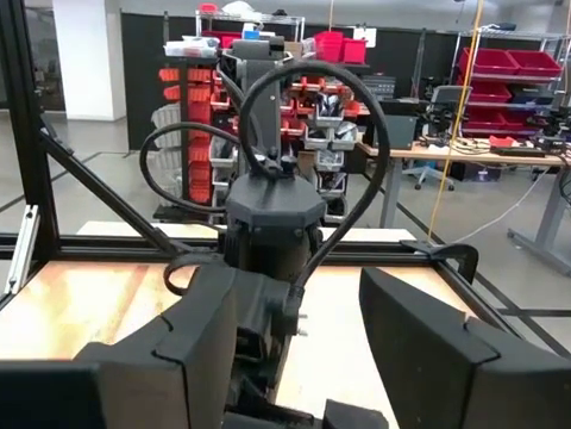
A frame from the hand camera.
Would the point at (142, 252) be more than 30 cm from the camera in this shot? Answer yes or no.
yes
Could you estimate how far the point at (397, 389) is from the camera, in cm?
8.4 cm
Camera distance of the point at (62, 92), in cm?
510.3 cm
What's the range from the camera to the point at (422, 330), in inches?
2.9 in
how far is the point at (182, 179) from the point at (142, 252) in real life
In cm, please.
216.8 cm
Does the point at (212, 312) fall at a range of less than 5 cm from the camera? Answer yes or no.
no
